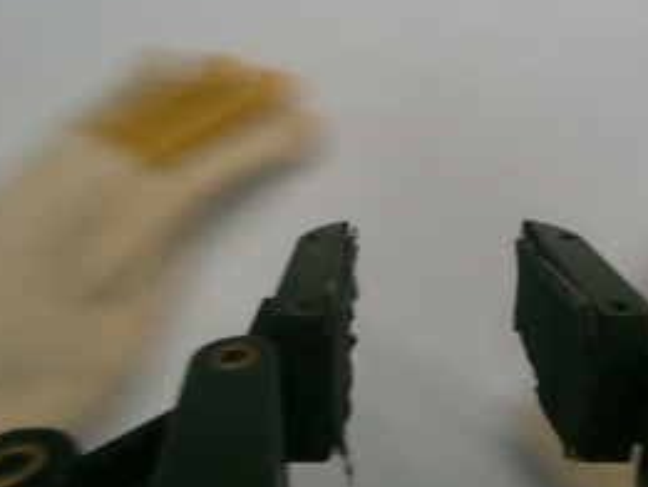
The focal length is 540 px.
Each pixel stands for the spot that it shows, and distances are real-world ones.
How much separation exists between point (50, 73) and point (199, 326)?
148mm

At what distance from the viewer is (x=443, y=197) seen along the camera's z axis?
0.19 m

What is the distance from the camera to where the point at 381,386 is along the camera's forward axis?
15.9 centimetres

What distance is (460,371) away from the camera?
0.514 feet

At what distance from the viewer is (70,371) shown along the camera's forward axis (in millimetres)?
182

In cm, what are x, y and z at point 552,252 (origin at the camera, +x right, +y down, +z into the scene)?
(3.8, 0.1, 8.6)

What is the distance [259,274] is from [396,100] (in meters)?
0.09

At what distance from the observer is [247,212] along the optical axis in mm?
198

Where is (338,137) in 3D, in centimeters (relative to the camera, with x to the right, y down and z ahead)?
(0.6, -4.0, 20.7)

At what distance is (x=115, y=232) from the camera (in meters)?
0.20

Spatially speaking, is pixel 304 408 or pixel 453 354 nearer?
pixel 304 408

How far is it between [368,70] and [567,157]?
8.7 cm

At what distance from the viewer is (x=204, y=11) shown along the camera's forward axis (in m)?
0.26

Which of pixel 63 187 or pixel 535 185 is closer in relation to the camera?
pixel 535 185

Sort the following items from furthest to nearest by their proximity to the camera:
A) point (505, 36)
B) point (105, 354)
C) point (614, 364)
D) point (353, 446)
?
point (505, 36) > point (105, 354) > point (353, 446) > point (614, 364)

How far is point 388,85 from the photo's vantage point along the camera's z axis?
0.21m

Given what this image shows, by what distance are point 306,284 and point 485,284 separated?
10.0cm

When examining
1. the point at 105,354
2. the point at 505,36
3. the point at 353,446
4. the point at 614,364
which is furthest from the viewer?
the point at 505,36

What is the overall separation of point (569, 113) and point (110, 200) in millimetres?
176

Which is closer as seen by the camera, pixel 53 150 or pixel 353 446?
pixel 353 446

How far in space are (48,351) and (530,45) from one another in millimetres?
210

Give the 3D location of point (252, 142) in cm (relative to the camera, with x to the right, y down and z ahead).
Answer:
(-2.7, -3.9, 21.3)

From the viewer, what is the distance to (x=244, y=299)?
0.596 feet
